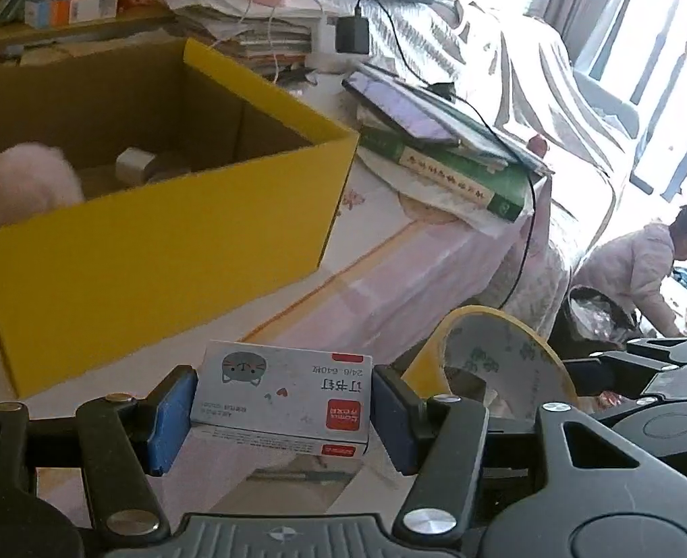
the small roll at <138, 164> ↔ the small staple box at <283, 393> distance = 32.6 cm
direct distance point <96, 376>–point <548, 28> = 335.4 cm
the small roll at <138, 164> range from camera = 39.3 cm
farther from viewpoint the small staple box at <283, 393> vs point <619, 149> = Point <619, 149>
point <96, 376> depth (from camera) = 26.4 cm
